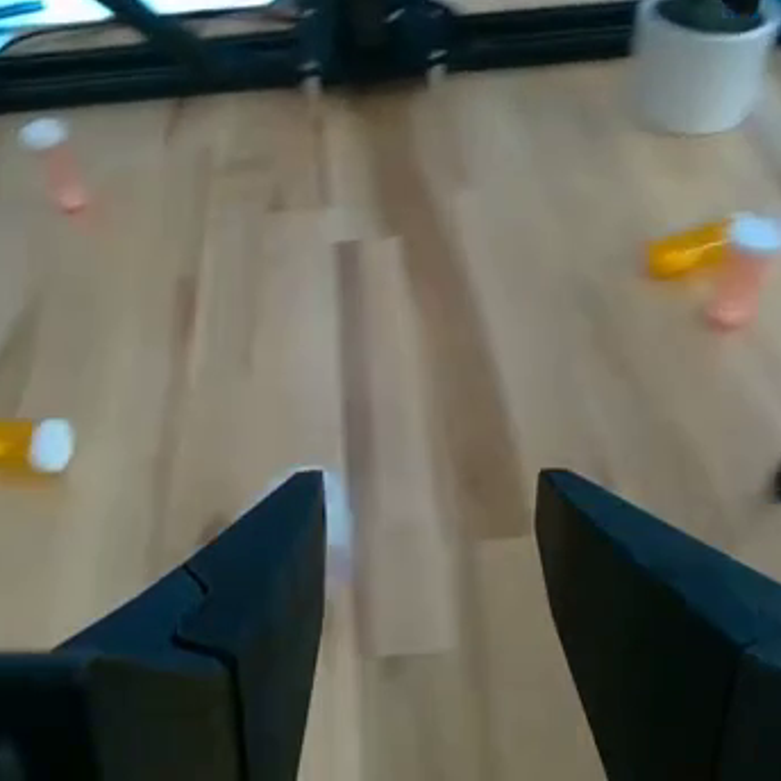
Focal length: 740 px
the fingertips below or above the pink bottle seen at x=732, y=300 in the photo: Below.
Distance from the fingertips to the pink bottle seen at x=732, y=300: 366 mm.
